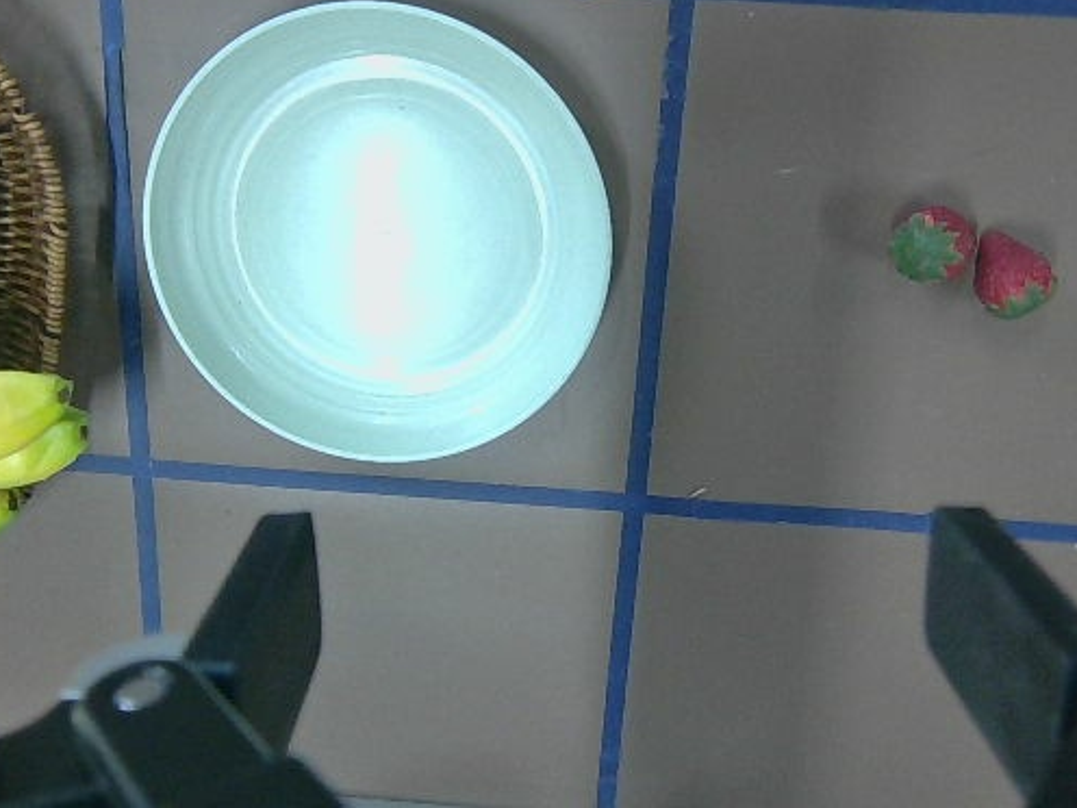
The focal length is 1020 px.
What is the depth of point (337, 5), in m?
0.40
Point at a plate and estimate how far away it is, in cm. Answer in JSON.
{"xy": [378, 222], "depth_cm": 43.8}
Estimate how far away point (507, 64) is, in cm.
40.2
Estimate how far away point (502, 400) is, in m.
0.45
